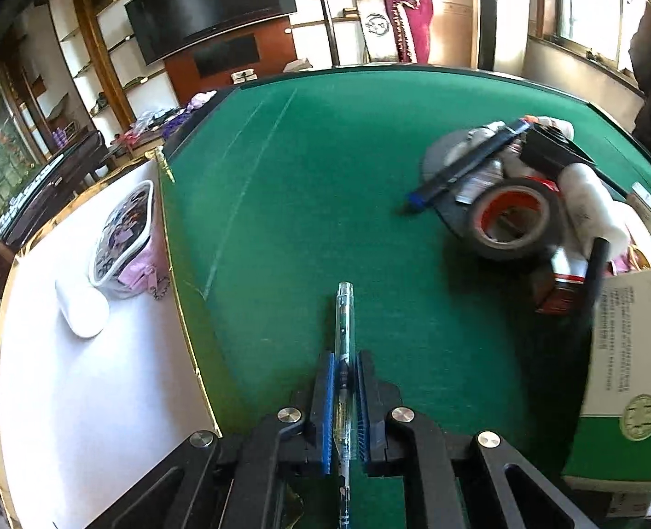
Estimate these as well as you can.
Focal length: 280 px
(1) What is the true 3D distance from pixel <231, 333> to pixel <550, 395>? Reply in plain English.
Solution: In the real scene, pixel <231, 333> and pixel <550, 395> are separated by 18.5 centimeters, point to point.
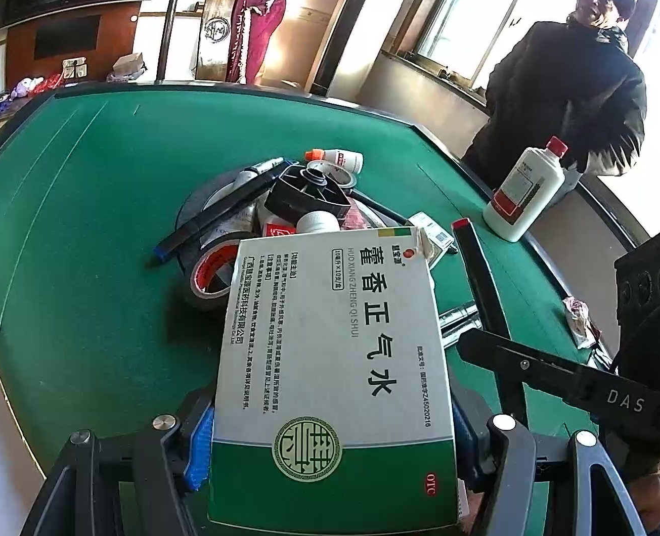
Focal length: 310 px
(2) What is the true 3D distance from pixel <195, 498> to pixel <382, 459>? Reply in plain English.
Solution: In the real scene, pixel <195, 498> and pixel <382, 459> are separated by 12.7 centimeters, point to point.
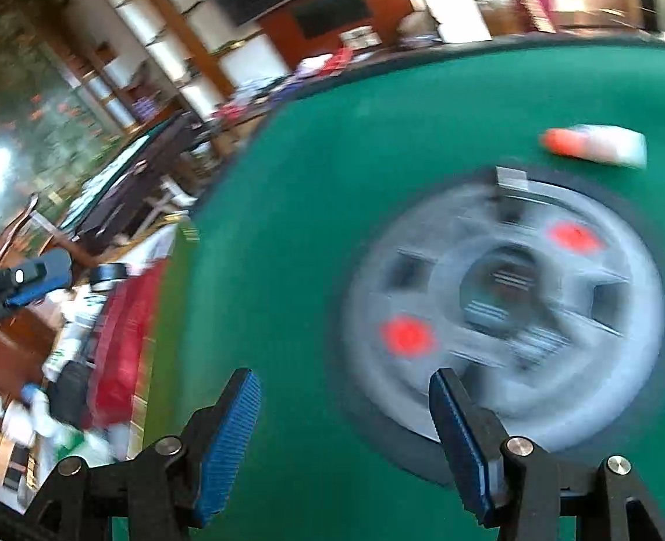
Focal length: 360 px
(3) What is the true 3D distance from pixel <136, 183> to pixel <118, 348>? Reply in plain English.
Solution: In the real scene, pixel <136, 183> and pixel <118, 348> are separated by 147.6 centimeters, point to point.
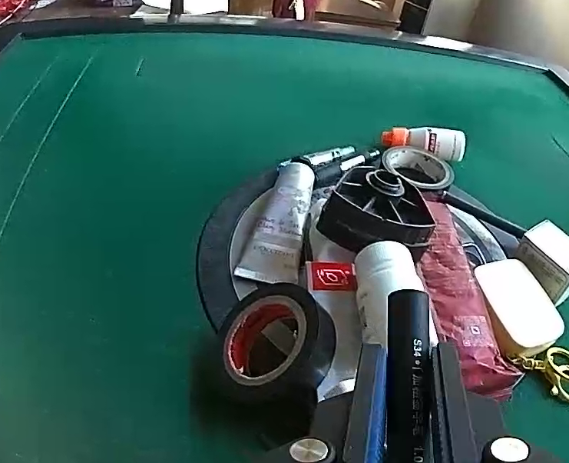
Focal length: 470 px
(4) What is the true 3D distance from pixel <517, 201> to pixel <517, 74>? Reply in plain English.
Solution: In the real scene, pixel <517, 201> and pixel <517, 74> are separated by 35.4 centimeters, point to point.
